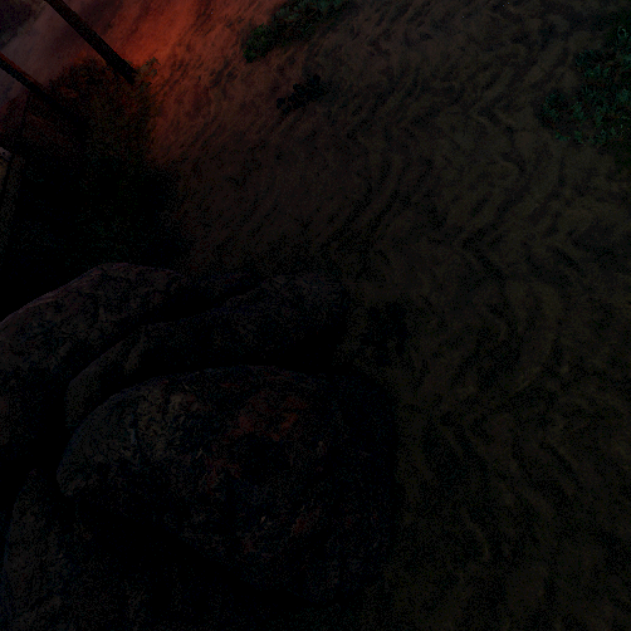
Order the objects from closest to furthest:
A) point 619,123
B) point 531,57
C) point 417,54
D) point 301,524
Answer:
point 301,524
point 619,123
point 531,57
point 417,54

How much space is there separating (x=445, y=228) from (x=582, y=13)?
243cm

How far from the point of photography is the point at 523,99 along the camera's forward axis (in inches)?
133

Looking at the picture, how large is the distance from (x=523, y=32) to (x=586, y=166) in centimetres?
177

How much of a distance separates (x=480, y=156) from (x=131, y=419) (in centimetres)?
335

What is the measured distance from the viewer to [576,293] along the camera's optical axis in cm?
268

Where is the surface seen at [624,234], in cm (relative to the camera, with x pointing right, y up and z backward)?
(217, 57, -265)

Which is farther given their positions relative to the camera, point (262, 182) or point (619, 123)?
point (262, 182)

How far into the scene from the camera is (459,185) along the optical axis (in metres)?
3.41

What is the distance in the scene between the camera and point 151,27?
808cm

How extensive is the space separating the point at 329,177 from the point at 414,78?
1.41 m

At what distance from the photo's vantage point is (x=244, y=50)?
5998mm

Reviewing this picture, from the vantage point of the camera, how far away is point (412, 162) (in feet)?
12.3

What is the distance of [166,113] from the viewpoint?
6.45 meters

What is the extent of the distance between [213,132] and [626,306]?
525 centimetres

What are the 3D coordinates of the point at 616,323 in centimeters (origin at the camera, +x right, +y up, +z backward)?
(198, -5, -252)

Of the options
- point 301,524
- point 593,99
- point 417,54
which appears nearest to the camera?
point 301,524

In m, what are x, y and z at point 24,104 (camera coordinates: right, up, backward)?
(-4.64, 3.40, -6.59)

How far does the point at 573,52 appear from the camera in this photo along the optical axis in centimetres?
330

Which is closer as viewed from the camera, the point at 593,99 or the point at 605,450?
the point at 605,450

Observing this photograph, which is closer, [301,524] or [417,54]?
[301,524]

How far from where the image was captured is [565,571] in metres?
2.26

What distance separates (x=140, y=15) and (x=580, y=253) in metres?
10.2
